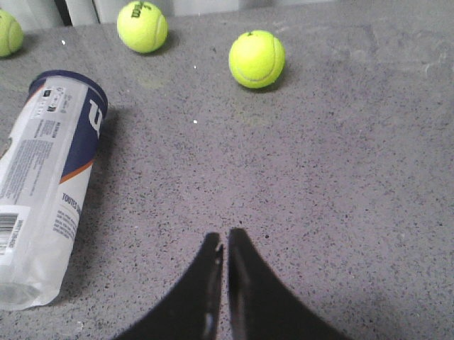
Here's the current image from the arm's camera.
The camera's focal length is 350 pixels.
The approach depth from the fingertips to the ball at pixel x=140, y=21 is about forty centimetres.
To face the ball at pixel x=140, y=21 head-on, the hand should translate twelve centimetres to the left and eight centimetres up.
